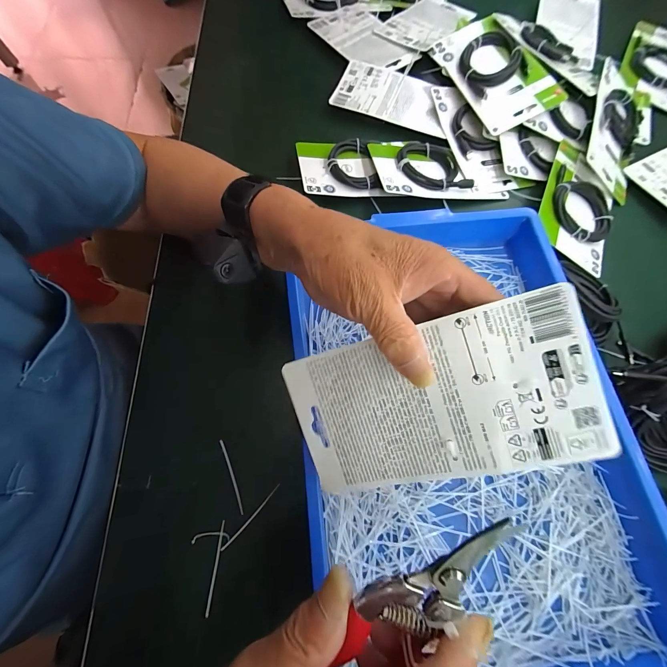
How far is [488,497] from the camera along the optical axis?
270 mm

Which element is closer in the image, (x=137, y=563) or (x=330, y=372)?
(x=330, y=372)

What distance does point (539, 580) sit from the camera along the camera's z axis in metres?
0.250

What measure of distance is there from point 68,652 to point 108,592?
0.138 m

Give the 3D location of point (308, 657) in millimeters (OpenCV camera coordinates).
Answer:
(-11, 140, 130)

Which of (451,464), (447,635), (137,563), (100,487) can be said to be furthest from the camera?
(137,563)

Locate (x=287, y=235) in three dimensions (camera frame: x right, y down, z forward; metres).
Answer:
(-0.030, -0.064, 0.194)

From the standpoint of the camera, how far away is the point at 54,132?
220mm

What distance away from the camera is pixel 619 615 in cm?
24.2

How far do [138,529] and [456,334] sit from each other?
385 mm

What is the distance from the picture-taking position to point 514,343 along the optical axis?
0.170 m

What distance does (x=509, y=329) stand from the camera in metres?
0.170

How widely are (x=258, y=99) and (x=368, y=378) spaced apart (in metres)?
0.563

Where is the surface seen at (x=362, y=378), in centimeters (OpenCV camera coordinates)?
(1.9, 3.0, 19.9)

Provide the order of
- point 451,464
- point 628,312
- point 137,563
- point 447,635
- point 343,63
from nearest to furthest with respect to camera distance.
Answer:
1. point 447,635
2. point 451,464
3. point 137,563
4. point 628,312
5. point 343,63

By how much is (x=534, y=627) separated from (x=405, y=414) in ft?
0.720

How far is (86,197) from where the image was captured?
23.9 centimetres

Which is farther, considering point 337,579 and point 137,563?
point 137,563

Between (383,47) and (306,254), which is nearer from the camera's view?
(306,254)

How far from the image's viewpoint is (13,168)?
0.191 meters

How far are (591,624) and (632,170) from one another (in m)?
0.522

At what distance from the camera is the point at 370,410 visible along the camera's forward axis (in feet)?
0.655

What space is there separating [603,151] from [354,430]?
0.481 m
